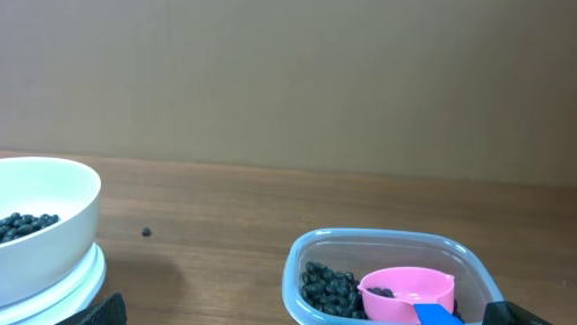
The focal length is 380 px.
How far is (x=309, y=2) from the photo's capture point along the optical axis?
21.34 inches

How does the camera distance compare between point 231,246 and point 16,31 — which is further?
point 16,31

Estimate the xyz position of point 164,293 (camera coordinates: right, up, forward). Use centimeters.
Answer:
(-11.7, -12.4, 35.8)

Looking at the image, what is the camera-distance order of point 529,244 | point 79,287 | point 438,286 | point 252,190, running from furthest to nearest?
point 252,190, point 529,244, point 79,287, point 438,286

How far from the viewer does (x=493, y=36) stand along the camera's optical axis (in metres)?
0.54

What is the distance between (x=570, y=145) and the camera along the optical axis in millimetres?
593

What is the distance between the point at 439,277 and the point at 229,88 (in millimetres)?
423

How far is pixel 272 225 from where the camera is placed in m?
0.47

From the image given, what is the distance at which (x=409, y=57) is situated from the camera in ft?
1.84

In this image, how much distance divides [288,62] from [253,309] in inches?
14.61

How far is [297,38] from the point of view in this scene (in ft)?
1.84

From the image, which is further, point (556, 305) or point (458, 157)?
point (458, 157)

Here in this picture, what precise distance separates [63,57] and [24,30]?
61 mm

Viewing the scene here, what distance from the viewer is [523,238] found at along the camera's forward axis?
46.8 centimetres

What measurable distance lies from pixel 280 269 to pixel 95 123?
1.411 feet

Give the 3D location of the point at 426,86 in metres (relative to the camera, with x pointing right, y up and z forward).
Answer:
(0.214, 0.117, 0.575)

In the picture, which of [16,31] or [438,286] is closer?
[438,286]

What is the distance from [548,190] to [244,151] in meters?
0.52

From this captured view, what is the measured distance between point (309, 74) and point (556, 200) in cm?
44.3

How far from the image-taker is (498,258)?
1.398 feet

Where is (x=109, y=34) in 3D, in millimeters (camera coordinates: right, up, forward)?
(-264, 190, 581)

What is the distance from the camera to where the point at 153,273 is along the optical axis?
0.38 meters

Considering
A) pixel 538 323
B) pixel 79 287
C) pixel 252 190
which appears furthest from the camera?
pixel 252 190
